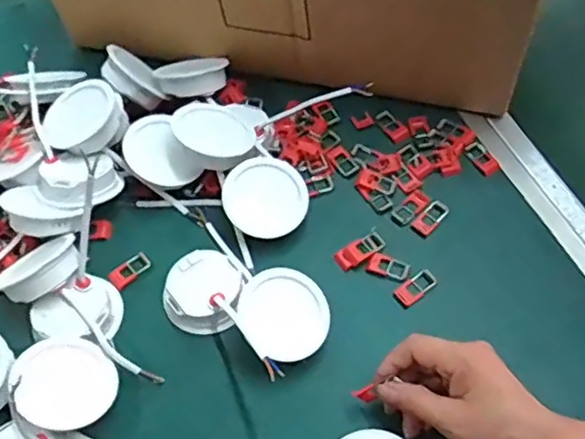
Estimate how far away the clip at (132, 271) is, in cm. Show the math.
Opposite edges: (112, 284), (147, 256)
True size ≈ 3.9 cm
Apparent size = √((147 − 112)² + (284 − 256)²) = 45 px
Focal length ≈ 620 px
Distance = focal length × true size / apparent size = 620 × 3.9 / 45 = 53.7 cm
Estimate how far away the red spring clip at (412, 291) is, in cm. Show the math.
Opposite edges: (398, 302), (432, 274)
True size ≈ 3.7 cm
Apparent size = √((432 − 398)² + (302 − 274)²) = 44 px
Distance = focal length × true size / apparent size = 620 × 3.7 / 44 = 52.1 cm
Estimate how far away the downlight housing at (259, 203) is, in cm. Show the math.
Opposite edges: (221, 197), (309, 197)
True size ≈ 7.8 cm
Apparent size = 309 − 221 = 88 px
Distance = focal length × true size / apparent size = 620 × 7.8 / 88 = 55.0 cm
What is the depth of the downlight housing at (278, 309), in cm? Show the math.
Opposite edges: (258, 273), (313, 354)
True size ≈ 7.8 cm
Apparent size = √((313 − 258)² + (354 − 273)²) = 98 px
Distance = focal length × true size / apparent size = 620 × 7.8 / 98 = 49.3 cm
